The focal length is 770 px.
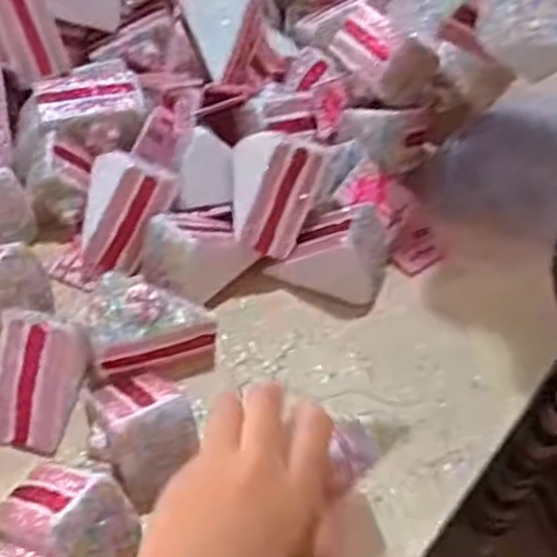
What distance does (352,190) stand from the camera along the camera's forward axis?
2.022ft

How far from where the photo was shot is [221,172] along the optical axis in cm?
59.8

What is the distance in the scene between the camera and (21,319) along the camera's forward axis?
1.596 ft

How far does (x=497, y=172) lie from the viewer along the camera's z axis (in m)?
0.69

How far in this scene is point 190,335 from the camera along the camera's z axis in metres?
0.53

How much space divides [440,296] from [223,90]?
0.819 feet

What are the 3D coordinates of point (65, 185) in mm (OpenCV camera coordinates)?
(-170, -73, 592)

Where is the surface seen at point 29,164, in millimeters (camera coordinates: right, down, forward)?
(-207, -94, 617)

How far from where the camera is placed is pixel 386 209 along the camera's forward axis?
0.62 m

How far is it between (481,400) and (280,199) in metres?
0.20

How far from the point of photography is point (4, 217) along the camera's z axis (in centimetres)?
57.1

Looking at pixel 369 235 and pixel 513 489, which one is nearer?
pixel 369 235

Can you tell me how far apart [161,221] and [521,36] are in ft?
0.85

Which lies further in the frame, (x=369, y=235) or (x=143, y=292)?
(x=369, y=235)

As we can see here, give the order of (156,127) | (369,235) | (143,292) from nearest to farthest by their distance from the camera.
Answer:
(143,292) < (369,235) < (156,127)

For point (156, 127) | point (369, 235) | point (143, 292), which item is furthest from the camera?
point (156, 127)

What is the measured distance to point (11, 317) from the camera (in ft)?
1.60

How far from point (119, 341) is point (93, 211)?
12.3cm

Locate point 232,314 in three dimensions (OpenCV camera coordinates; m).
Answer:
(-0.036, 0.028, 0.584)

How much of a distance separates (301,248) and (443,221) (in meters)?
0.14

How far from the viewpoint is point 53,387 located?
1.615 ft

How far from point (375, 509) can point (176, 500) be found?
203mm
